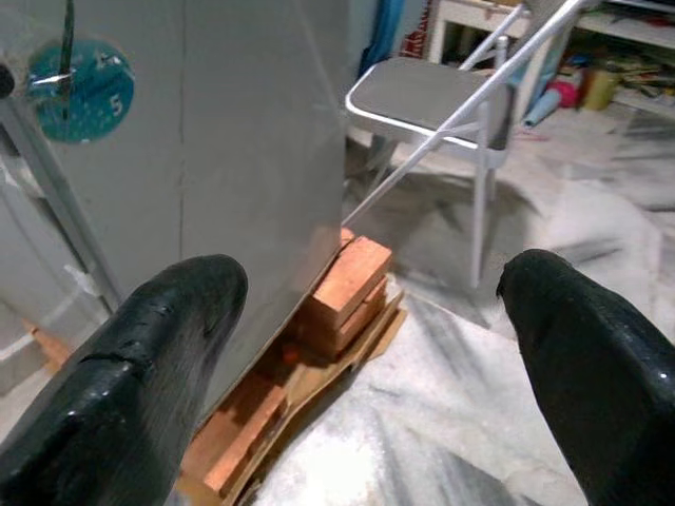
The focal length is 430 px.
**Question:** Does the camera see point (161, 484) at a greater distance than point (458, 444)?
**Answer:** Nope.

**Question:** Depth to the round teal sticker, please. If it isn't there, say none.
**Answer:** 283mm.

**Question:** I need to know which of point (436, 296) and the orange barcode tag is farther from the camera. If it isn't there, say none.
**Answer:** none

